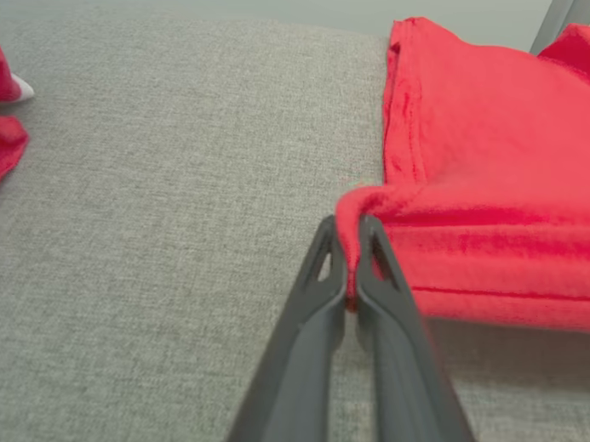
[INFO] lens-to-spot at (x=211, y=430) distance (centimeters): 11.8
[INFO] the spot at (x=100, y=238) depth value (centimeters): 15.8
[INFO] depth to the spot at (x=270, y=184) (centimeters): 18.1
[INFO] depth order the spot at (x=254, y=24) vs the spot at (x=388, y=282) - farther: spot at (x=254, y=24)
[INFO] the spot at (x=317, y=359) distance from viewpoint (centimeters): 6.9
[INFO] distance from camera to the spot at (x=147, y=16) (centimeters): 30.7
[INFO] measured distance the spot at (x=317, y=359) to the spot at (x=100, y=238) (centimeters): 11.8
